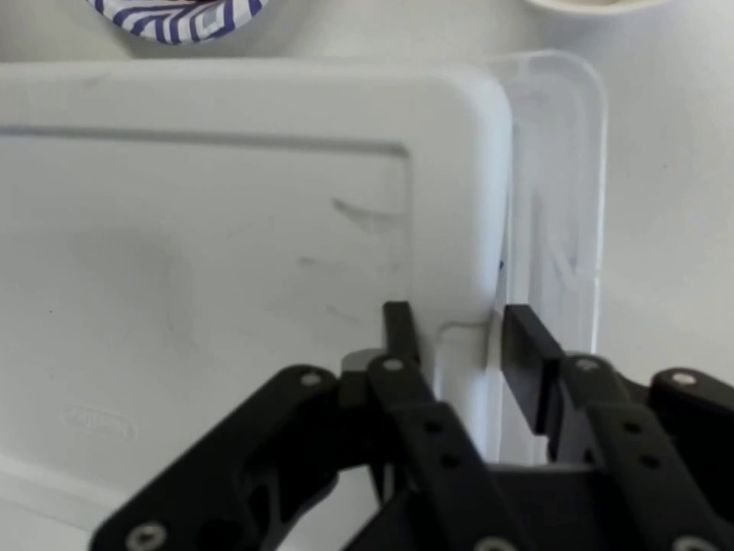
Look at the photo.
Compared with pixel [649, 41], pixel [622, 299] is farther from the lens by 1.5 in.
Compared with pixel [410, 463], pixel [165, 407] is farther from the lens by 5.3 in.
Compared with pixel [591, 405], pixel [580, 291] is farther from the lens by 7.3 in.
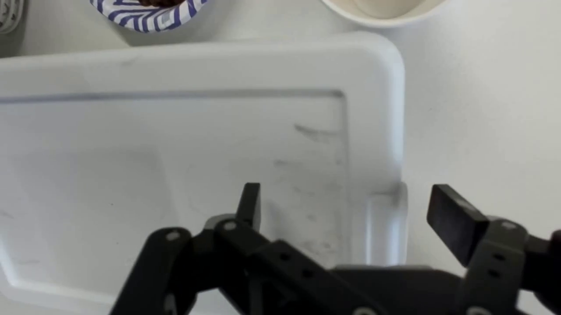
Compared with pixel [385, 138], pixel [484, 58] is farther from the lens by 3.8 in.
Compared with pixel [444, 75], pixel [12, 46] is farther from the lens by 4.3 in.
